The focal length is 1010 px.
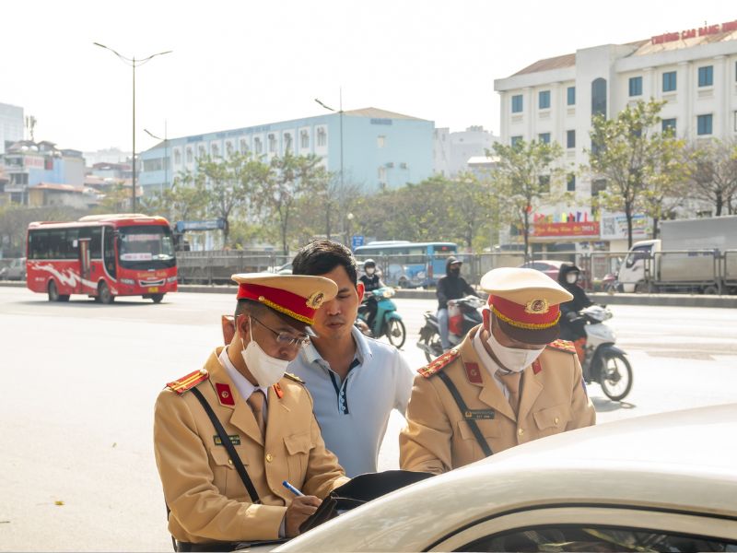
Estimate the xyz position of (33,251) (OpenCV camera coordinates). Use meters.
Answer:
(-12.10, -0.92, 36.66)

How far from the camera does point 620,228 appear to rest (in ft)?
182

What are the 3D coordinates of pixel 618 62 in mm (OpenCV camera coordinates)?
(16546, -14170, 67125)

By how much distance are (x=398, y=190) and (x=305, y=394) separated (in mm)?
72263

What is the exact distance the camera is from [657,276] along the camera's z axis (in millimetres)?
28406

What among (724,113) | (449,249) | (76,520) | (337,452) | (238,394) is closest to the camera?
(238,394)

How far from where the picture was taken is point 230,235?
76.2 m

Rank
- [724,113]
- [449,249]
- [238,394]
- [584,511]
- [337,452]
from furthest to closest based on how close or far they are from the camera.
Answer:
[724,113] > [449,249] > [337,452] > [238,394] > [584,511]

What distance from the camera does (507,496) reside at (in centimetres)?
171

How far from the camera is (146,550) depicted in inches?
206

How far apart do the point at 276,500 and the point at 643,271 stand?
27658 mm

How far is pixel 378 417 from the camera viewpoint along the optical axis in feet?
11.7

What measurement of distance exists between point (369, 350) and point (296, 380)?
0.60 m

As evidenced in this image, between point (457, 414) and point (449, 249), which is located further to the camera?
point (449, 249)

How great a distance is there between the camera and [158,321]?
22219 millimetres

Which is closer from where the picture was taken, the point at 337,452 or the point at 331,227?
the point at 337,452

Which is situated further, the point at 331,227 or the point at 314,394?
the point at 331,227

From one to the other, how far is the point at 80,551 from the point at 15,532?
59 cm

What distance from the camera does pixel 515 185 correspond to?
50.6 meters

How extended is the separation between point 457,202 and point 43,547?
216ft

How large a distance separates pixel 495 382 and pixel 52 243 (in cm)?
3461

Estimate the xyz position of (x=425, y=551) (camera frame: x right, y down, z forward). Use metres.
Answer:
(0.10, 0.48, 1.77)

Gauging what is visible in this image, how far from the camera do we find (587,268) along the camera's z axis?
29.3m
